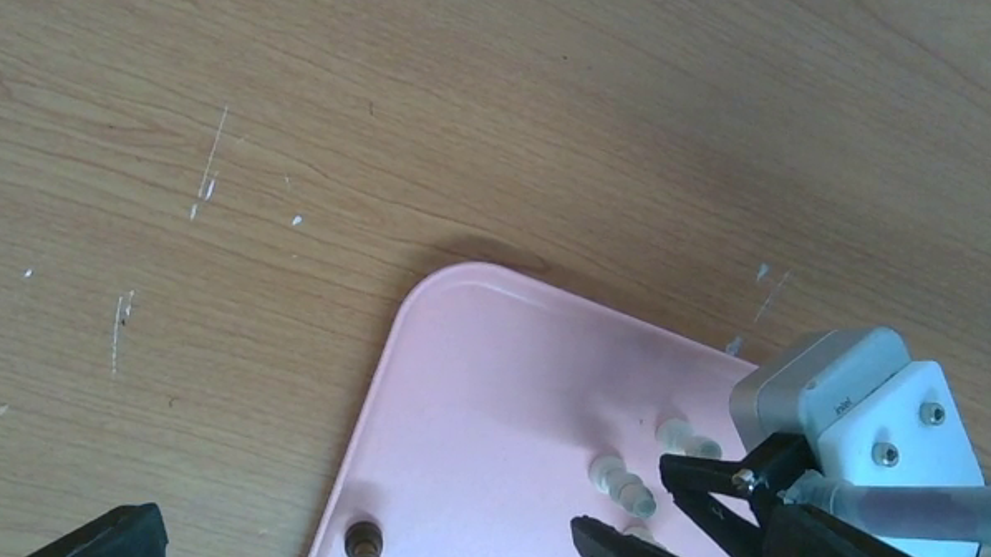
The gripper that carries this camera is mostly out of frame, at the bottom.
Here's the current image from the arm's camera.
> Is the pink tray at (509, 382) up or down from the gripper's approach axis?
You'd move down.
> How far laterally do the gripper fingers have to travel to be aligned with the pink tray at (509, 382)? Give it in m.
That's 0.019 meters right.
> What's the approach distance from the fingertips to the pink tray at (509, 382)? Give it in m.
Approximately 0.173 meters.
